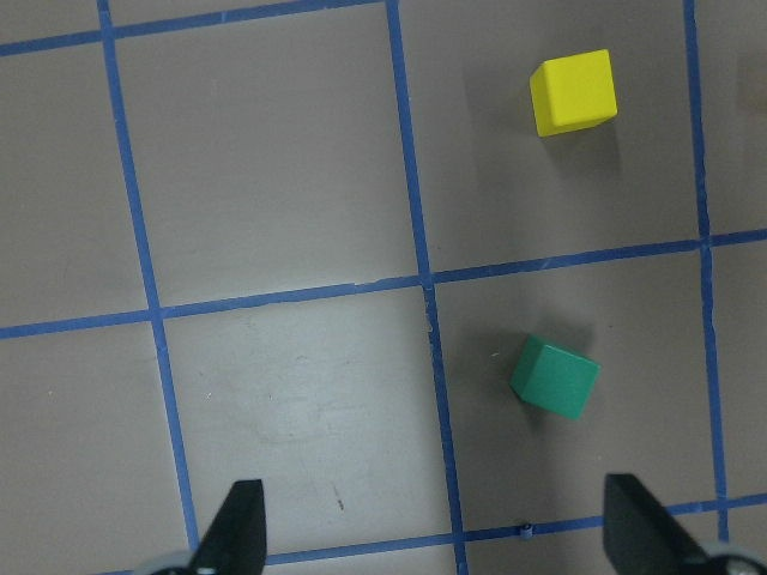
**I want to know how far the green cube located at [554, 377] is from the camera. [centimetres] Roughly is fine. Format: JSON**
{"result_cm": 45}

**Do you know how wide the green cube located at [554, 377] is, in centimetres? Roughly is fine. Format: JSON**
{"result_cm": 6}

